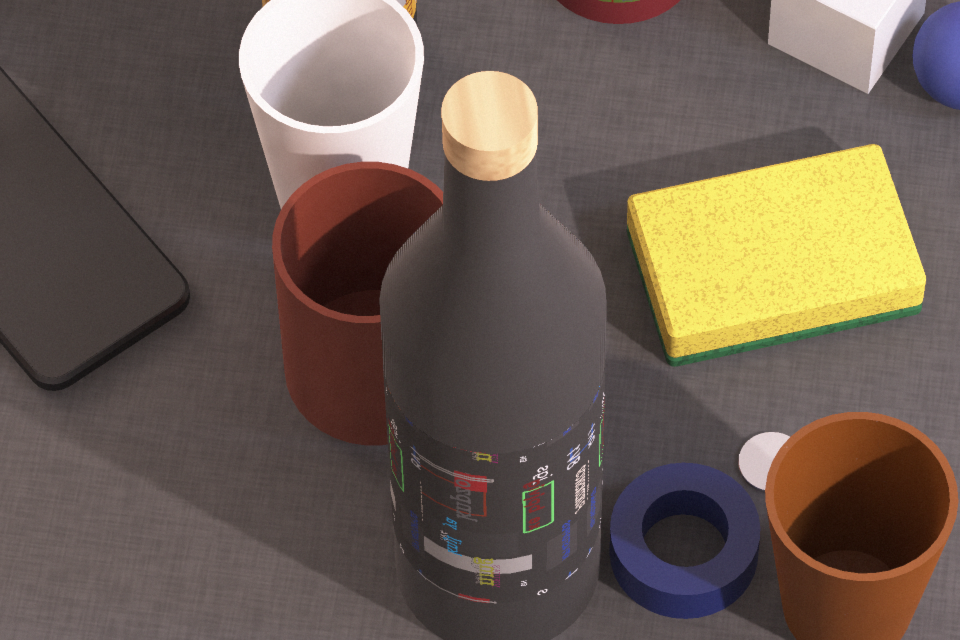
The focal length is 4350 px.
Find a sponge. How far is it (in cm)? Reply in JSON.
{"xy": [775, 255], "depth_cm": 165.0}
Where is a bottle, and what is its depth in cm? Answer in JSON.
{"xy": [494, 388], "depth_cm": 143.1}
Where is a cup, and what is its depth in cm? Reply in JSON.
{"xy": [331, 85], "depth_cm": 167.3}
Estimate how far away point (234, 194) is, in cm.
169.7
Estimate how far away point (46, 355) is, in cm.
165.1
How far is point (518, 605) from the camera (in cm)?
156.2
